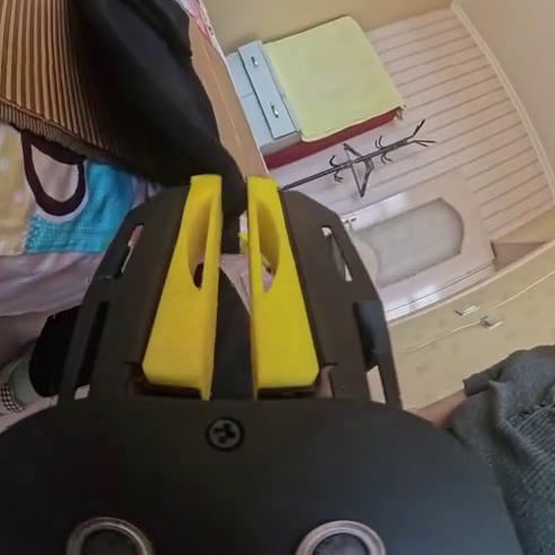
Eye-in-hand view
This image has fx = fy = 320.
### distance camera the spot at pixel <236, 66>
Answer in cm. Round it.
220 cm

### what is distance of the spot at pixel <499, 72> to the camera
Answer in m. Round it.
2.41 m

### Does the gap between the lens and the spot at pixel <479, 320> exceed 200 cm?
No

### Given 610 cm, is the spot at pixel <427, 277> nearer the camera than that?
Yes

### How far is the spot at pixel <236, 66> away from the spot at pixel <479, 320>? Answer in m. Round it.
2.47 m

